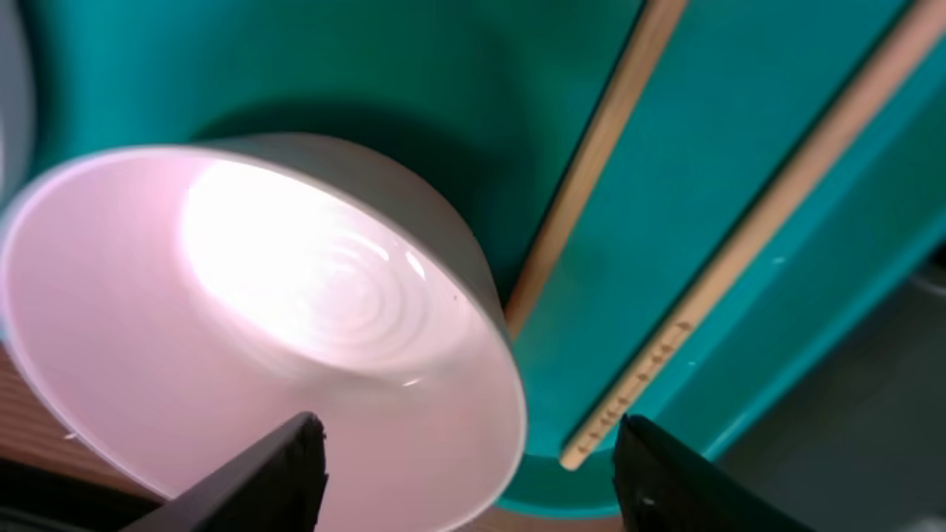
| range to the wooden stick @ (918, 31) from gripper tips | 0.12 m. |
